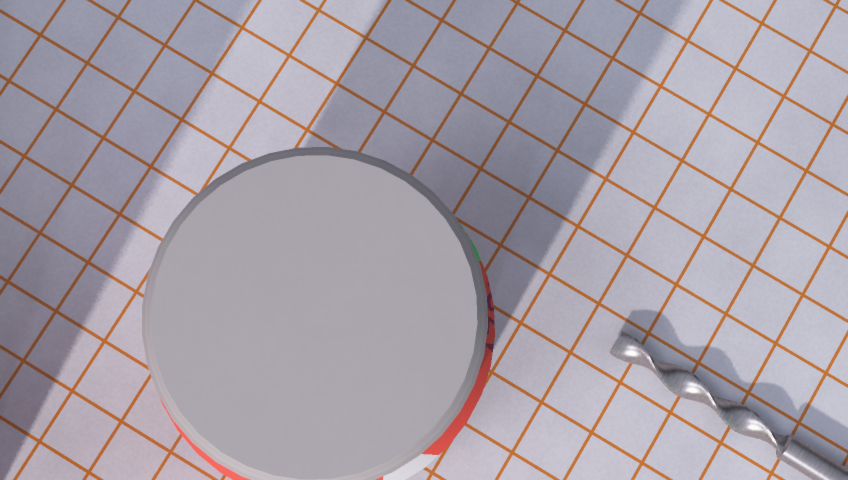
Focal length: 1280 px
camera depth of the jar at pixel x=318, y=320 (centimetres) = 22.2
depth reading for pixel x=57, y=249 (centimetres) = 32.5
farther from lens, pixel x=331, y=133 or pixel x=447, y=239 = pixel x=331, y=133
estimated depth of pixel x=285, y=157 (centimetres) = 22.7
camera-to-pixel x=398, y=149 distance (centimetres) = 33.2
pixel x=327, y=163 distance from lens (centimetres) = 22.6
